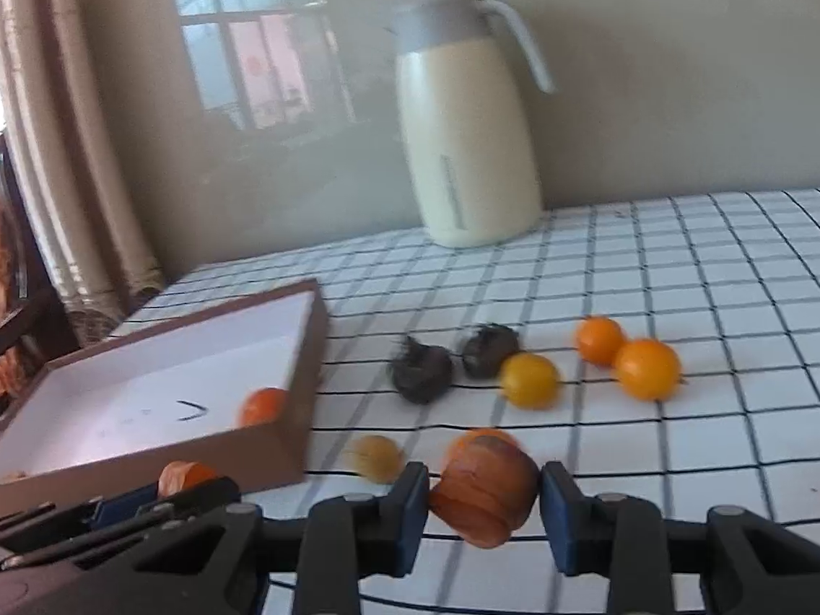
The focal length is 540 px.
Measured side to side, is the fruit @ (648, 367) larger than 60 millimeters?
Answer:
No
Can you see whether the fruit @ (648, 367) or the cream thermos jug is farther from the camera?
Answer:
The cream thermos jug
